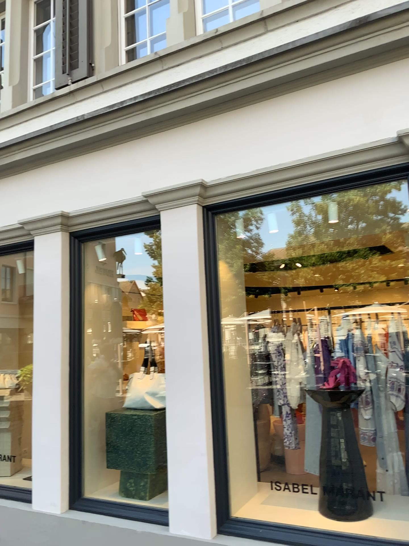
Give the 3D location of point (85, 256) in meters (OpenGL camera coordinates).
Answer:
(-1.04, 0.13, -3.94)

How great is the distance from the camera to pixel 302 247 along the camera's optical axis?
12.7ft

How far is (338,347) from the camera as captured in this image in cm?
374

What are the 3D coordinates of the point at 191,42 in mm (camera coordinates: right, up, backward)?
(-103, 1720, -3416)

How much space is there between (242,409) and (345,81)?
7.87 feet

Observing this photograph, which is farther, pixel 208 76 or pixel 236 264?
pixel 236 264

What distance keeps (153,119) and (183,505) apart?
2660mm

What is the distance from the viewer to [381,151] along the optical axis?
8.71 feet

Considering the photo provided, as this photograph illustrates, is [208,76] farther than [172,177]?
No

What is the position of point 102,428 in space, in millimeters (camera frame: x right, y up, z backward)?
(-882, -1344, -3881)

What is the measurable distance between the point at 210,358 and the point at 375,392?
4.64 ft

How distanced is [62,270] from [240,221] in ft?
5.08

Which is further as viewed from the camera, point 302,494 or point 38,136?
point 38,136

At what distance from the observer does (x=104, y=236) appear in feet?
12.6

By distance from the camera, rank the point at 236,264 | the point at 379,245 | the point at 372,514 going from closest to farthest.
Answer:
1. the point at 372,514
2. the point at 379,245
3. the point at 236,264

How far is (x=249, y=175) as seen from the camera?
3006 mm

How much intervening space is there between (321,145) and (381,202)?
1003 millimetres

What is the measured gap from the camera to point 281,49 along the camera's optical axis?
9.13 ft

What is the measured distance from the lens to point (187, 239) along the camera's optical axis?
3.16 m

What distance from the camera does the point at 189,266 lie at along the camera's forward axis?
10.3 feet

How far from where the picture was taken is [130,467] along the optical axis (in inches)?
151

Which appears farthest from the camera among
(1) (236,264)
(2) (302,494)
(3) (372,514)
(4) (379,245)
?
(1) (236,264)

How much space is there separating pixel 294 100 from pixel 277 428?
2563 millimetres
